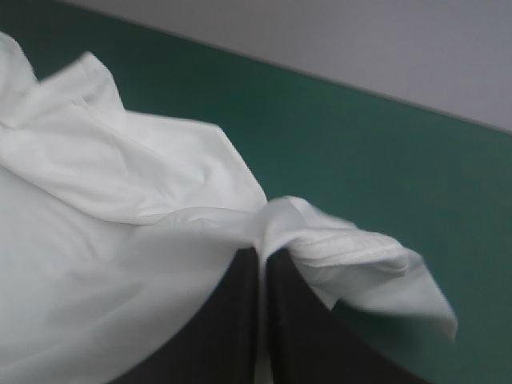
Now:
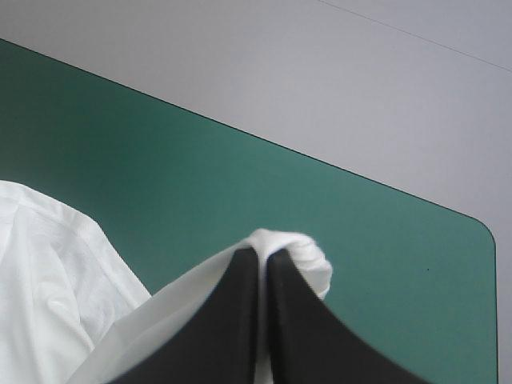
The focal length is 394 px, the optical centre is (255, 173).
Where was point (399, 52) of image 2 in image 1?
out of view
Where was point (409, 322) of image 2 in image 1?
out of view
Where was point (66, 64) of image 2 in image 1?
[146, 25]
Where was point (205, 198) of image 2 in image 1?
[298, 154]
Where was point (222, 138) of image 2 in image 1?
[313, 87]
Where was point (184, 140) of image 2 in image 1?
[271, 93]
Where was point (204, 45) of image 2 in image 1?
out of view
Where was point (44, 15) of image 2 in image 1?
out of view
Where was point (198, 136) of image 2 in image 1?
[285, 88]
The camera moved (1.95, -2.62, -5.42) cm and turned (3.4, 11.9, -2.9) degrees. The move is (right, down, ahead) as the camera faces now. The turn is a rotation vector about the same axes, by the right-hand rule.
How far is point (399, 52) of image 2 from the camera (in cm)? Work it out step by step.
Match in image 1: out of view, so can't triangulate
Estimated depth ≈ 74.7 cm
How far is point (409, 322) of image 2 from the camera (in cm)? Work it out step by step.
Match in image 1: out of view, so can't triangulate
Estimated depth ≈ 46.4 cm
